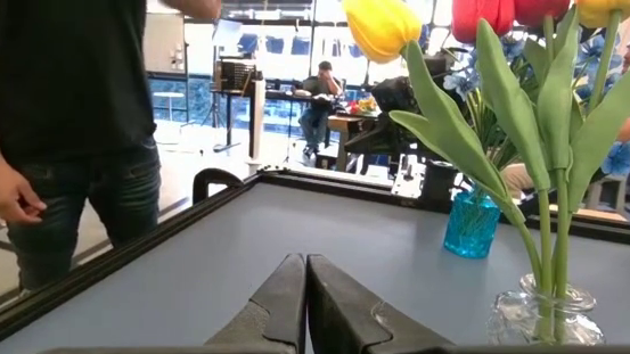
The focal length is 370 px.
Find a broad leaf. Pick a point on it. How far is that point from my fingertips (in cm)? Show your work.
Where the fingertips would meet: at (304, 272), depth ≈ 11.0 cm
Broad leaf: at (508, 100), depth ≈ 20.5 cm
Forward = object depth - fingertip depth = 20.5 - 11.0 = 9.5 cm
Right of the fingertips ≈ 12.4 cm
Down from the fingertips ≈ -8.0 cm
Total distance = √(forward² + right² + down²) = √(9.5² + 12.4² + (-8.0)²) = 17.6 cm
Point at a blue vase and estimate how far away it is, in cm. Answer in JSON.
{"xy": [475, 211], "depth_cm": 51.2}
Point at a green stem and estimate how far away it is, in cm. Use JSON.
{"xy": [599, 74], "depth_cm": 20.8}
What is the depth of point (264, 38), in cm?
431.3
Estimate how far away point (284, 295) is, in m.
0.077
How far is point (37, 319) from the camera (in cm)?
35.2
